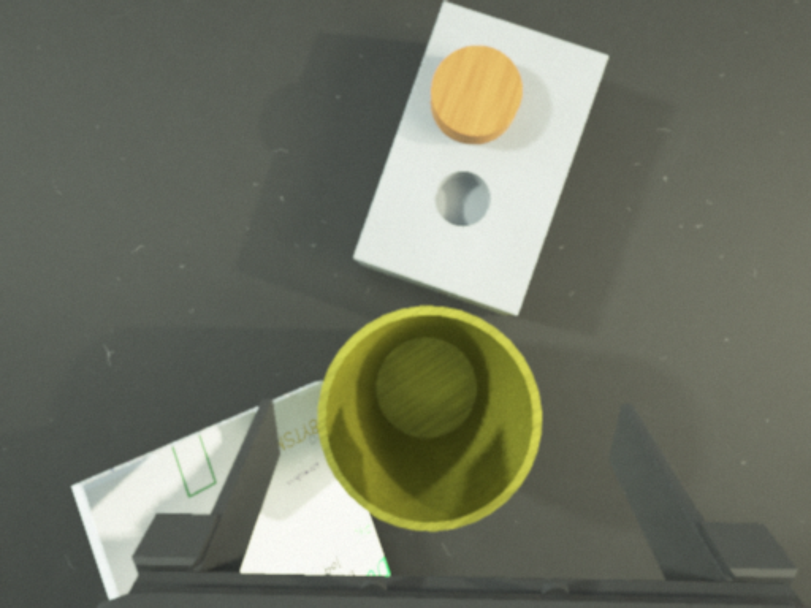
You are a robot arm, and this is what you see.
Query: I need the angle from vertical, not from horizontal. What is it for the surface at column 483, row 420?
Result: approximately 9°
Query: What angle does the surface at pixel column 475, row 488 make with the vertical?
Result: approximately 10°
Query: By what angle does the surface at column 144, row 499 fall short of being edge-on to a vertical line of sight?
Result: approximately 37°
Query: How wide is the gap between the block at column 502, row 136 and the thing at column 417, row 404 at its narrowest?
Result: approximately 1.3cm
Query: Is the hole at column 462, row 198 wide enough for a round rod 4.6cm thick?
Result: no
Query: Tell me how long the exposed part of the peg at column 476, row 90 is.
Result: approximately 1.2cm
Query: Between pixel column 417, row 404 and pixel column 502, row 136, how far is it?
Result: approximately 13.4cm
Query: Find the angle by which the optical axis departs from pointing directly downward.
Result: approximately 2°
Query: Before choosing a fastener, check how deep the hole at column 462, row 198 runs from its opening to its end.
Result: approximately 1.1cm
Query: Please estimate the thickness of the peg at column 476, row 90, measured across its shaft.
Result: approximately 3.8cm
